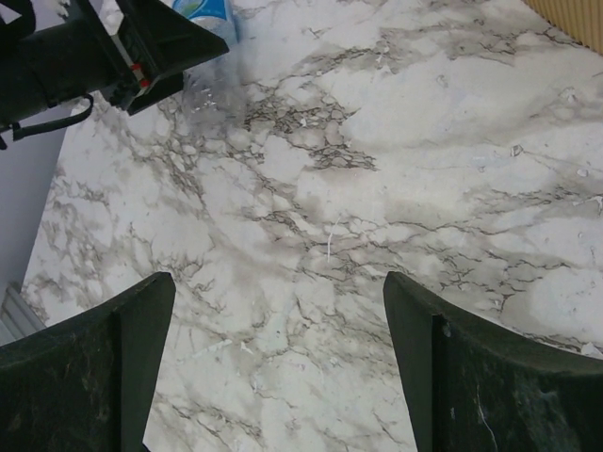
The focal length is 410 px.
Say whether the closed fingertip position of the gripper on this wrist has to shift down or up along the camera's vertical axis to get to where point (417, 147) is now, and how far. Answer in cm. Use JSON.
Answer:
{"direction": "up", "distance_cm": 8.1}

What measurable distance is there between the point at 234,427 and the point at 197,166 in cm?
27.9

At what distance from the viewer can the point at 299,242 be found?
37.4 centimetres

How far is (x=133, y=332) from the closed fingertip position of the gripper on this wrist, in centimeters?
5.4

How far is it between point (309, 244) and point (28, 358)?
301 millimetres

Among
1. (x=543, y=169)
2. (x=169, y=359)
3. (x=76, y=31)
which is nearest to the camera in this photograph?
(x=543, y=169)

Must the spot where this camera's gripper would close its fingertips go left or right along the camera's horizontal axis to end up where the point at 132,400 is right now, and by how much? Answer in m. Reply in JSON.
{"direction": "left", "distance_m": 0.037}

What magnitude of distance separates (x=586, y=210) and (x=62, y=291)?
65.2 cm

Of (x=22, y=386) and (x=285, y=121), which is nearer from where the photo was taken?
(x=22, y=386)

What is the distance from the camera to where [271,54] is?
1.377 feet

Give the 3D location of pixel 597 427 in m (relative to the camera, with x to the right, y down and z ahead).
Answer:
(0.037, 0.025, 0.050)

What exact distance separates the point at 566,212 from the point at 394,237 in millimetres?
116

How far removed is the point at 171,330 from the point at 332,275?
21.6 cm

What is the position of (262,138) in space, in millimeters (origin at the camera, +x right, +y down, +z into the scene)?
(-40, -88, 413)

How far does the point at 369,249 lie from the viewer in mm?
334

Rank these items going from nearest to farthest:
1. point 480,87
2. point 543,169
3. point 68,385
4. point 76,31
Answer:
point 68,385
point 543,169
point 480,87
point 76,31

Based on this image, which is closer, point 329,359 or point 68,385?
point 68,385

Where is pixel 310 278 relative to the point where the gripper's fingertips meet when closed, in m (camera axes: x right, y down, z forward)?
(0.017, 0.027, 0.214)

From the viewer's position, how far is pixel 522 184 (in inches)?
10.91

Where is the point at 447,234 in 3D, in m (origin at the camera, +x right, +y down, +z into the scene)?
(0.107, 0.006, 0.302)

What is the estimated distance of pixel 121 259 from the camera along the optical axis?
529mm

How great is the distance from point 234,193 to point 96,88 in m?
0.157

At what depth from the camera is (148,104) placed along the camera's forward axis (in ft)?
1.415

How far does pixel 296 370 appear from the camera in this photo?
361 millimetres

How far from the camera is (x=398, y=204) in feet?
1.068

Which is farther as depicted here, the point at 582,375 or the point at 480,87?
the point at 480,87

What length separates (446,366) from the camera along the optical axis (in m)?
0.090
